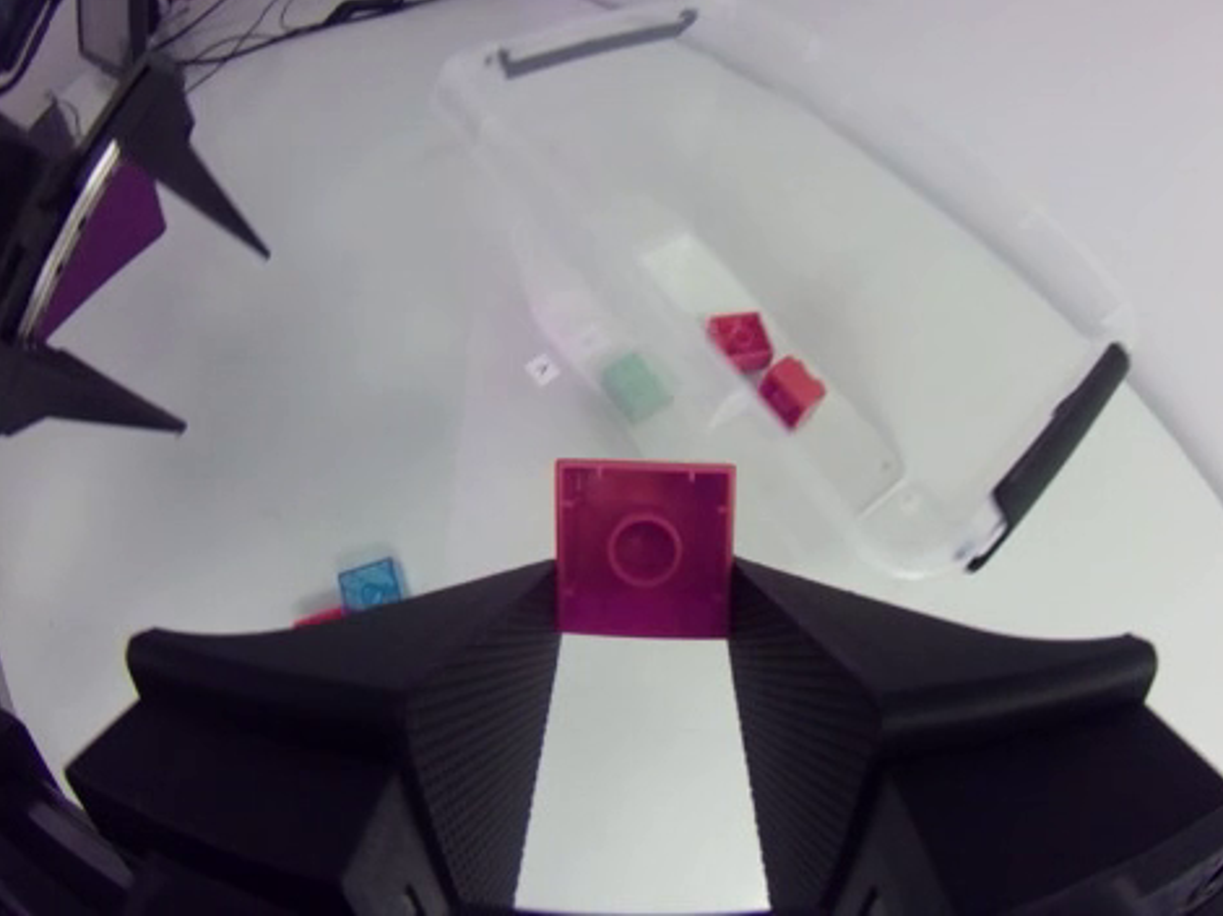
Measure the width of the magenta brick seen at column 644, row 558 from the image. Use inches. Tell me briefly. Around 1.2 in, I'd say.
The magenta brick seen at column 644, row 558 — depth, in inches? Tell me briefly. 4.0 in, roughly.
